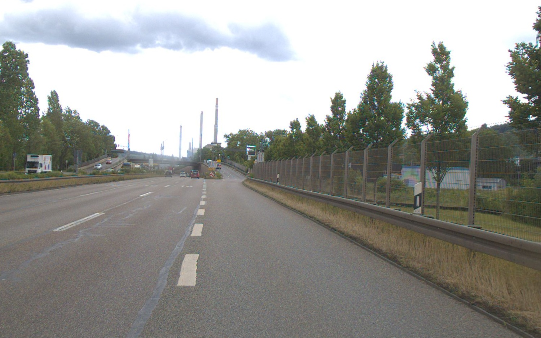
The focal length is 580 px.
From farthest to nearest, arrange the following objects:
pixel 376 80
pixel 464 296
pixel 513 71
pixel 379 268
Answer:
1. pixel 376 80
2. pixel 513 71
3. pixel 379 268
4. pixel 464 296

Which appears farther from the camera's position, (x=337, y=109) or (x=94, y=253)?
(x=337, y=109)

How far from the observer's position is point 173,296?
715 centimetres

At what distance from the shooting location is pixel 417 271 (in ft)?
28.9

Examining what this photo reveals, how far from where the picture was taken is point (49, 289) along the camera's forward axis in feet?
23.9

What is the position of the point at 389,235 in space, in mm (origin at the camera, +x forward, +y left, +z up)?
(11954, -2416, -1300)

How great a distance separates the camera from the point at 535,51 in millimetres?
13144

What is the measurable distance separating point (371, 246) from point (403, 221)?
0.78 m

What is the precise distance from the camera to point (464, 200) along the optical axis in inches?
428

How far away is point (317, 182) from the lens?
26457 mm

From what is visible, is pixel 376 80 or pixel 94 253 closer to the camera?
pixel 94 253

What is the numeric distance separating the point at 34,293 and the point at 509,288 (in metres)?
5.72

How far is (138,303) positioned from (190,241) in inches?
232

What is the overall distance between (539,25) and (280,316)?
10.1 m

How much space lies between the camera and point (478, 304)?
680cm

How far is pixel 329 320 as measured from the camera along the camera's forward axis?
20.0ft

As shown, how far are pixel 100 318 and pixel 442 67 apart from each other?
17.1m

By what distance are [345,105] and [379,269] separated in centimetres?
2801

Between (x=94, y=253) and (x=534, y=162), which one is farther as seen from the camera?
(x=94, y=253)

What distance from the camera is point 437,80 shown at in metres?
20.7

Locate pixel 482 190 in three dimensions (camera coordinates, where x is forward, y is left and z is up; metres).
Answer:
(10.22, -3.66, -0.36)

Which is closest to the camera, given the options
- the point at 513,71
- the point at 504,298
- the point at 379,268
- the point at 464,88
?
the point at 504,298

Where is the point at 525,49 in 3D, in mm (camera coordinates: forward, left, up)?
(13212, -5677, 2539)
